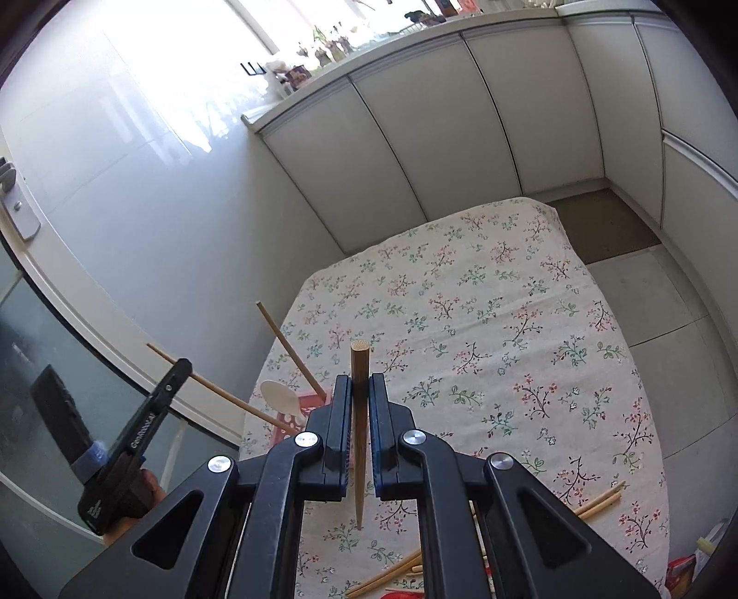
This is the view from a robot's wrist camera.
**The darker tapered wooden chopstick at (x=359, y=369) is how far from the camera (millimeters)? Reply in plain English.**
The picture puts the darker tapered wooden chopstick at (x=359, y=369) at a depth of 110 mm.

**point (x=573, y=267) further than 600 mm from cam**
No.

**Of the two, point (x=458, y=116) and point (x=365, y=308), which one is farther back? Reply in plain English.**
Between point (x=458, y=116) and point (x=365, y=308), the greater distance from the camera belongs to point (x=458, y=116).

**Of the two, point (x=352, y=208) and point (x=410, y=518), which is closest to the camera? Reply in plain English.**
Of point (x=352, y=208) and point (x=410, y=518), the lower depth value goes to point (x=410, y=518).

**Which one is deeper in the image, point (x=156, y=443) or point (x=392, y=546)? Reply in plain English.**
In terms of distance to the camera, between point (x=392, y=546) and point (x=156, y=443) the larger belongs to point (x=156, y=443).

